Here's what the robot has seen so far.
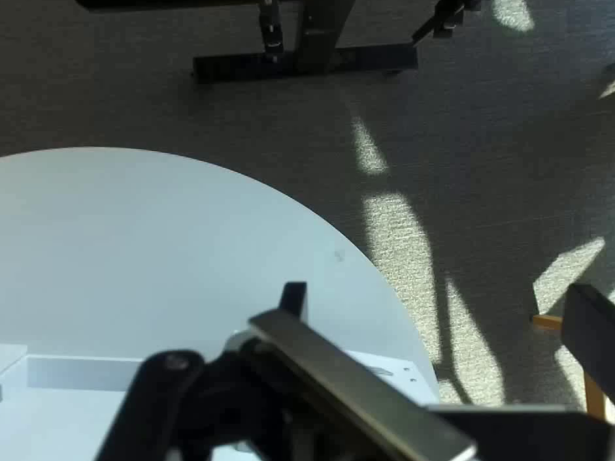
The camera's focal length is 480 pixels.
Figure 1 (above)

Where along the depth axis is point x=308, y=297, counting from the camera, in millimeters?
675 millimetres.
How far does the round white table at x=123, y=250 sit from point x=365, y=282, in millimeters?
329 millimetres.
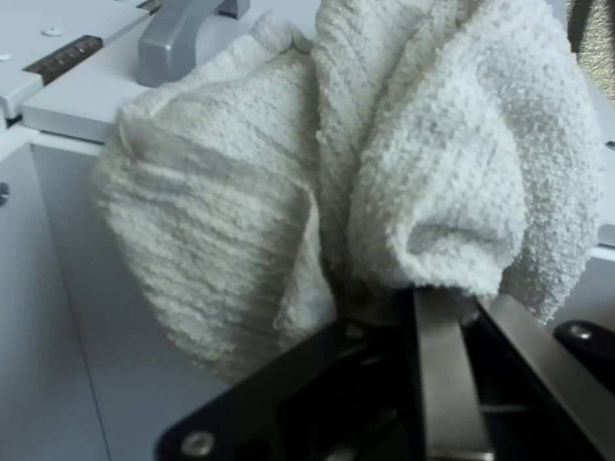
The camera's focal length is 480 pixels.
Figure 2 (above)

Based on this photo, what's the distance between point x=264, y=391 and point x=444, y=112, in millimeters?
75 millimetres.
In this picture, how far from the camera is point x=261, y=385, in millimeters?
97 millimetres.
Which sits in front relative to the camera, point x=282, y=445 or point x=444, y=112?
Point x=282, y=445.
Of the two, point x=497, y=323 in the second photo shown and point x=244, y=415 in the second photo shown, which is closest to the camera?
Point x=244, y=415 in the second photo shown.
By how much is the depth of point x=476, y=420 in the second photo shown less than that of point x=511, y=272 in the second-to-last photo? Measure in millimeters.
1381 millimetres.
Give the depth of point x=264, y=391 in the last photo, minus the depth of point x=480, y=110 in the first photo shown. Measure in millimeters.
-1288 millimetres.
